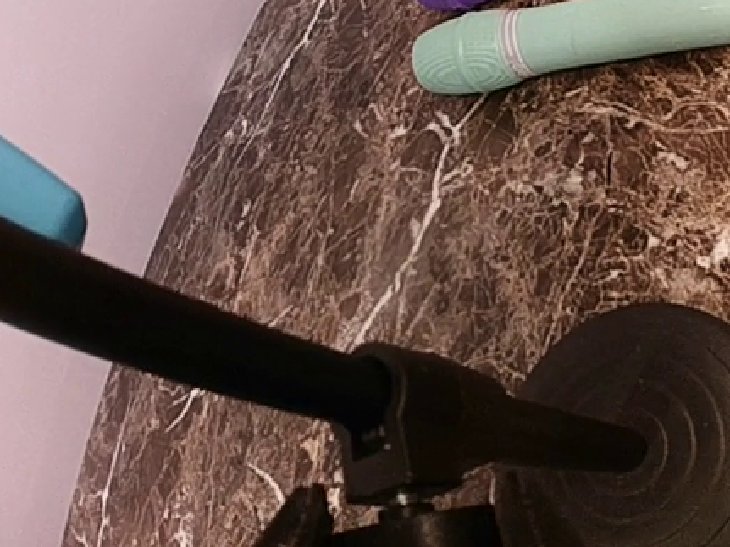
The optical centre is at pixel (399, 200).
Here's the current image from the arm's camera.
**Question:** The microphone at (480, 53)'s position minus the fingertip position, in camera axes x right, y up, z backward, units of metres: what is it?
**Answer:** (0.037, 0.128, -0.194)

